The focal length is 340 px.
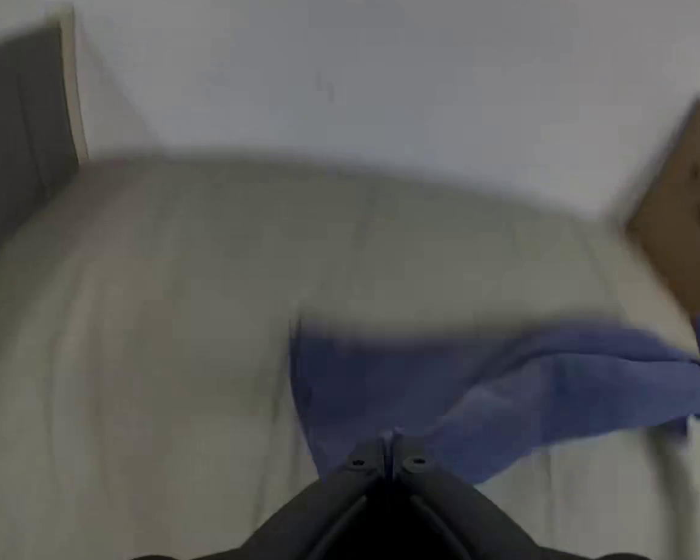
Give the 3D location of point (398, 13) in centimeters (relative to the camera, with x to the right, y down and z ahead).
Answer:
(7.8, -50.9, 52.9)

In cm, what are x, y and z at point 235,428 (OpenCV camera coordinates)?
(-9.9, 12.3, 26.5)

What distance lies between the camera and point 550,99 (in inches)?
24.67

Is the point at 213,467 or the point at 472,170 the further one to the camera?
the point at 472,170

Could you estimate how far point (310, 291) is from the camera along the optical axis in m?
0.393

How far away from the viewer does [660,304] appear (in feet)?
1.700

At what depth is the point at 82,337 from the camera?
0.297 metres

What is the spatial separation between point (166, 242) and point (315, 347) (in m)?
0.256

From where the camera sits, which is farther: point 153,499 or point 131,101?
point 131,101

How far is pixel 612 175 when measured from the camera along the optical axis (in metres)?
0.745

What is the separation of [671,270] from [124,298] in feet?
3.675

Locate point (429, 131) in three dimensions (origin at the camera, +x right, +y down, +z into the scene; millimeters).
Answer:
(169, -331, 705)

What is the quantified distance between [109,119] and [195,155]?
0.306 meters

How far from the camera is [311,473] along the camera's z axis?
24.6cm

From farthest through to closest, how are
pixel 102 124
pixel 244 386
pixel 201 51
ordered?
pixel 102 124 > pixel 201 51 > pixel 244 386

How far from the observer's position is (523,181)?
30.89 inches

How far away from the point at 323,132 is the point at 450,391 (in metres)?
0.605

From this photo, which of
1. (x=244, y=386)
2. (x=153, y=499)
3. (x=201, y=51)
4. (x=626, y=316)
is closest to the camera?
(x=153, y=499)

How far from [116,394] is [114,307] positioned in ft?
0.368

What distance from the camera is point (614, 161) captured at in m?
0.715

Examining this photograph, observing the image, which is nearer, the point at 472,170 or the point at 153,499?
the point at 153,499

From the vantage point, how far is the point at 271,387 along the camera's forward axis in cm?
29.8

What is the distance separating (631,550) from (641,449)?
0.127 meters
